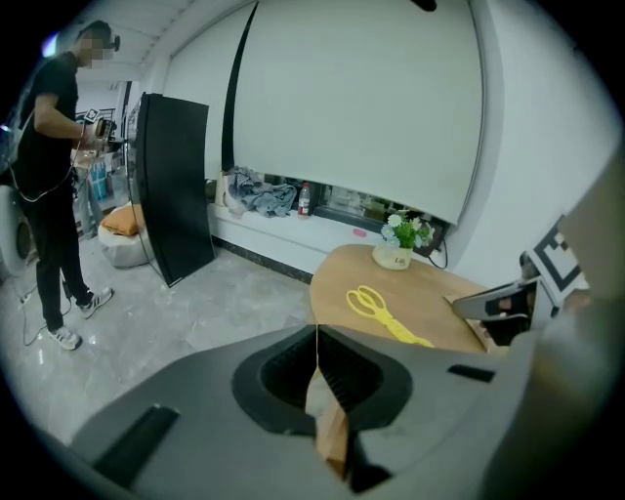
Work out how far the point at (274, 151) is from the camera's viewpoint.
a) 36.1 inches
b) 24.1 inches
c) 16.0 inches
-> a
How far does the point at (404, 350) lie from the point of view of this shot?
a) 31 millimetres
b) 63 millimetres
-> b
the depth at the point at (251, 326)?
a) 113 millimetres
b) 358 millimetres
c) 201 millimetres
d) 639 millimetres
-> d
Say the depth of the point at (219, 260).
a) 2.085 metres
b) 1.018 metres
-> b
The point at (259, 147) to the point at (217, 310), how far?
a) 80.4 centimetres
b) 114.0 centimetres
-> b
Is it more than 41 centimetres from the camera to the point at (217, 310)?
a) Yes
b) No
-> a
